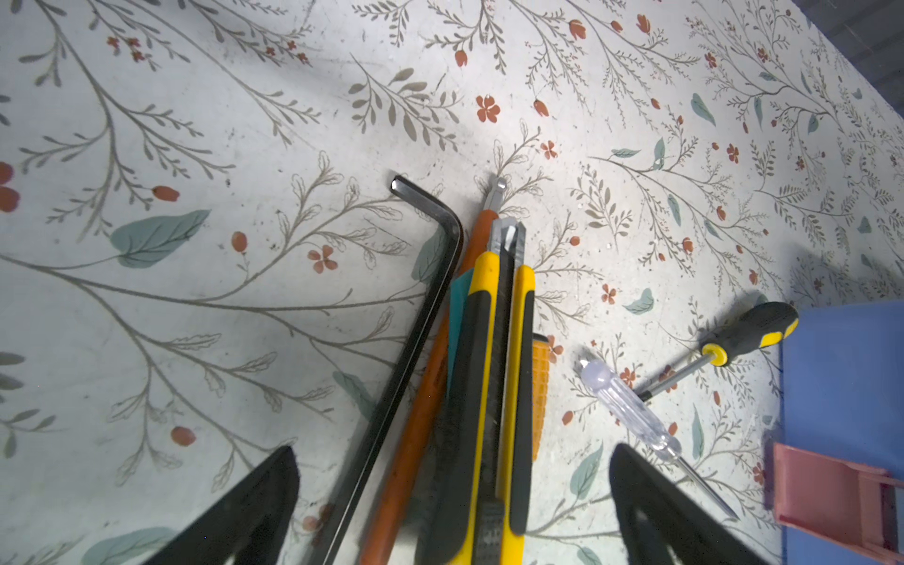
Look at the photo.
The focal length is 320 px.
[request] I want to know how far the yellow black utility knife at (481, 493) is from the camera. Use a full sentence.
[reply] From the look of it, the yellow black utility knife at (481, 493) is 0.117 m from the camera.
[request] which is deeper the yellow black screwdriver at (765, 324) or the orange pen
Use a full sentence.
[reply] Of the two, the yellow black screwdriver at (765, 324) and the orange pen, the farther is the yellow black screwdriver.
